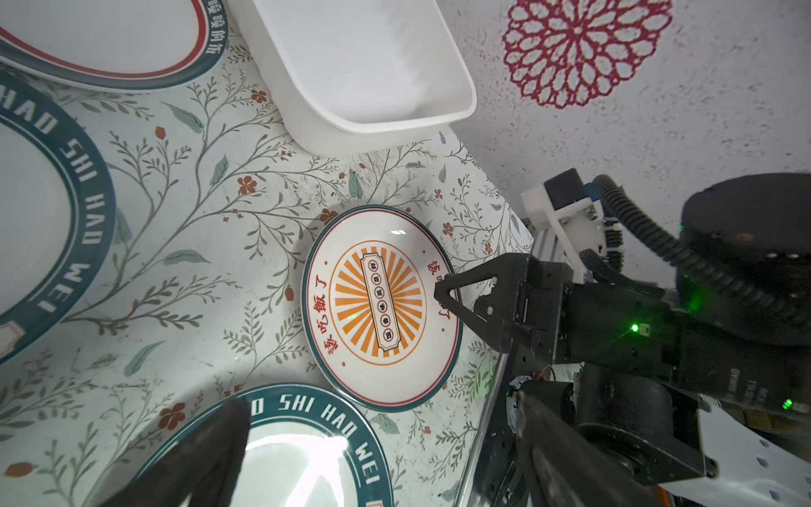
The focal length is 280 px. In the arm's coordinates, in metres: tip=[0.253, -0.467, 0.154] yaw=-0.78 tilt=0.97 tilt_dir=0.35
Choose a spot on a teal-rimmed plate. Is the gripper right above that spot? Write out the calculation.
Teal-rimmed plate: at (314, 460)
Where the gripper would land: (285, 388)
Error right in the image ≈ 0.030 m
Error up in the image ≈ -0.049 m
Image right, in the arm's axes = (cos(yaw), sin(yaw)) = (cos(-0.78), sin(-0.78)) = (0.711, -0.703)
Image up, in the arm's axes = (-sin(yaw), cos(yaw)) = (0.703, 0.711)
Move = error right · image right + error up · image up = 0.030 · (0.711, -0.703) + (-0.049) · (0.703, 0.711) = (-0.013, -0.056) m
Target = tip + move = (0.253, -0.467) + (-0.013, -0.056) = (0.240, -0.523) m
Distance to move = √((-0.013)² + (-0.056)²) = 0.057 m
Lined up (within 0.02 m)? 0.057 ≥ 0.02, so no
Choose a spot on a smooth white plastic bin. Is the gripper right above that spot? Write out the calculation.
Smooth white plastic bin: at (364, 71)
Where the gripper would land: (285, 388)
Error right in the image ≈ 0.054 m
Error up in the image ≈ 0.329 m
Image right, in the arm's axes = (cos(yaw), sin(yaw)) = (cos(-0.78), sin(-0.78)) = (0.711, -0.703)
Image up, in the arm's axes = (-sin(yaw), cos(yaw)) = (0.703, 0.711)
Move = error right · image right + error up · image up = 0.054 · (0.711, -0.703) + 0.329 · (0.703, 0.711) = (0.270, 0.196) m
Target = tip + move = (0.253, -0.467) + (0.270, 0.196) = (0.523, -0.271) m
Distance to move = √(0.270² + 0.196²) = 0.334 m
Lined up (within 0.02 m)? 0.334 ≥ 0.02, so no
